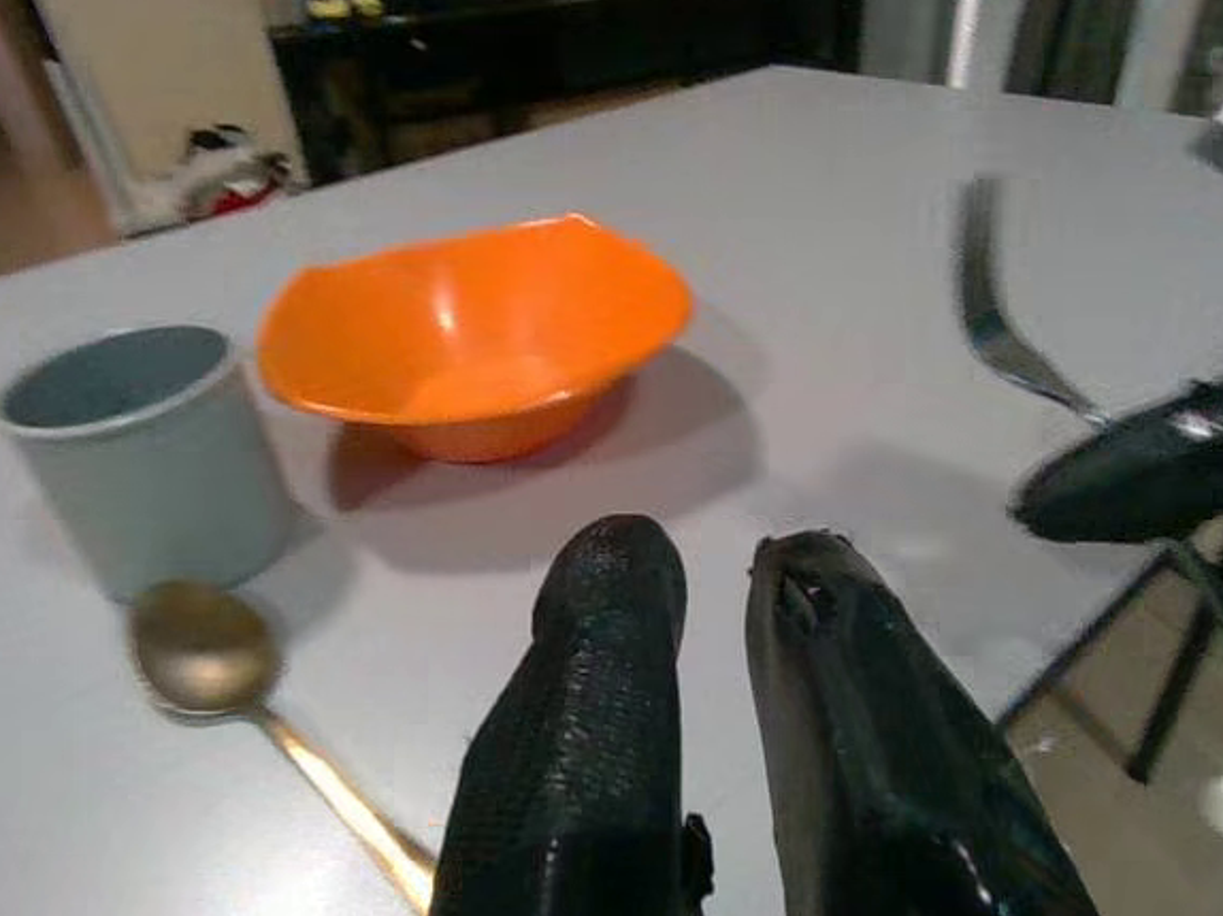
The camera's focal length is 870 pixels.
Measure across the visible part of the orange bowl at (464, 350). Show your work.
Real span ≈ 17.1 cm
Edge pixels: (272, 389), (690, 305)
Apparent span = √((690 − 272)² + (389 − 305)²) = 426 px
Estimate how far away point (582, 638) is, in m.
0.071
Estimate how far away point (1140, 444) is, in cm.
20.0
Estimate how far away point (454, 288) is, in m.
0.445
